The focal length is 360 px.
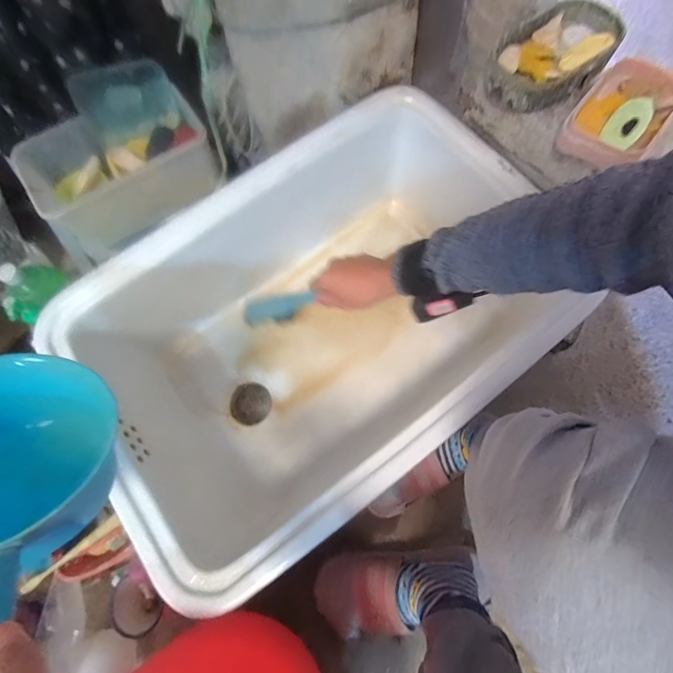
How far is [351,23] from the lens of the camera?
16.85 inches

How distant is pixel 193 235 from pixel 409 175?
348 mm

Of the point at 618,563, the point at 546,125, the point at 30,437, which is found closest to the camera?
the point at 618,563

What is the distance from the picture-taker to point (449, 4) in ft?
1.620

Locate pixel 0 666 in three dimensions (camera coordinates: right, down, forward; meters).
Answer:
(-0.147, 0.145, 0.161)

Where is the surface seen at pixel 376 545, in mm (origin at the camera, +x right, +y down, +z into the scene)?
(60, 314, 540)

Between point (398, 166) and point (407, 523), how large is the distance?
1.859 ft

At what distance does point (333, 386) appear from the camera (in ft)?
1.873

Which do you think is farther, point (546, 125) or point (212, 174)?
point (212, 174)

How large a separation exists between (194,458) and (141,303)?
239mm

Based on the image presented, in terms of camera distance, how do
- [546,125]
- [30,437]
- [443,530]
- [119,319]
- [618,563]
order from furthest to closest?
[443,530], [119,319], [546,125], [30,437], [618,563]

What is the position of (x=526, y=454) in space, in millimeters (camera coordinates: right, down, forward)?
(114, 71, 213)

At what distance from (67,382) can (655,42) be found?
1286mm

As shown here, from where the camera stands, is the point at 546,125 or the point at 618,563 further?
the point at 546,125

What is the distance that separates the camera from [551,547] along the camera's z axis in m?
0.153

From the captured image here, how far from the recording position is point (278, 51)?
427 mm

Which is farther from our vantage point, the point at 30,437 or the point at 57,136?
the point at 57,136

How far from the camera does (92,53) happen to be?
18.71 inches

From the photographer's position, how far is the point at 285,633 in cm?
49.9

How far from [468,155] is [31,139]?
0.591 meters

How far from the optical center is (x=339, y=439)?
1.756 feet

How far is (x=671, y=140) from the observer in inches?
14.72

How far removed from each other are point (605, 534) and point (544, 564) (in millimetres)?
28
